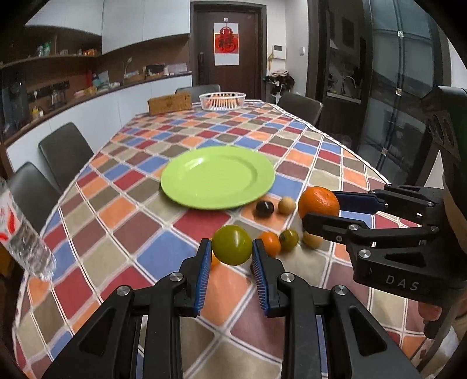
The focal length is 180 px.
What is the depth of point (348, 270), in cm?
19.0
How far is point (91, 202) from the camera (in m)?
0.305
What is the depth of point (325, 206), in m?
0.137
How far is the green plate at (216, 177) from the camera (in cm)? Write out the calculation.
True span ≈ 21.4 cm
Edges: (161, 180), (274, 175)
Span in the image = √((274 − 161)² + (180 − 175)²) = 113 px
Distance = focal length × true span / span in the image = 180 × 21.4 / 113 = 34.1 cm
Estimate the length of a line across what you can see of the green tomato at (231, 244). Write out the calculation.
True span ≈ 2.6 cm
Edges: (218, 258), (245, 231)
Span in the image = √((245 − 218)² + (258 − 231)²) = 38 px
